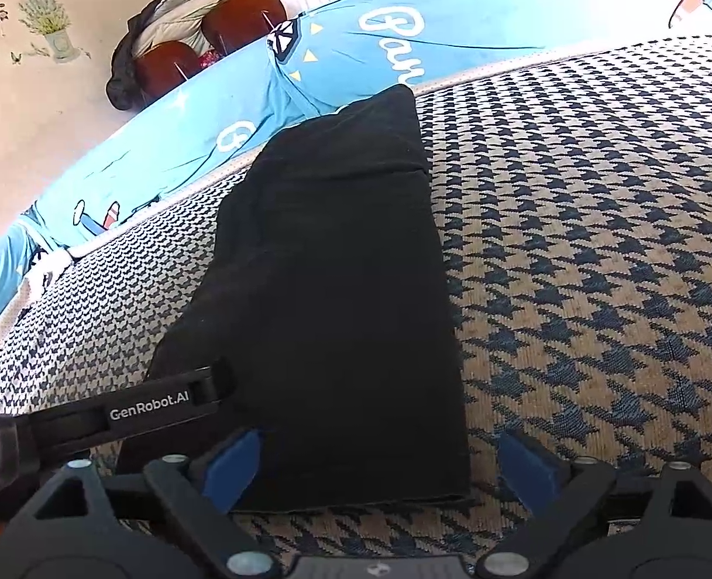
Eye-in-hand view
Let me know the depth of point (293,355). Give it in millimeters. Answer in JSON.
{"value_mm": 230}
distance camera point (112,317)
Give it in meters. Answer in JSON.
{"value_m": 0.446}
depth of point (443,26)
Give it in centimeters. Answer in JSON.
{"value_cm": 50.8}
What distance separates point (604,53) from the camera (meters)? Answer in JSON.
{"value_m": 0.433}
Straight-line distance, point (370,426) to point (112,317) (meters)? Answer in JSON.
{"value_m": 0.393}
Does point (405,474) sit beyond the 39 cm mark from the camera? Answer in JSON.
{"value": false}
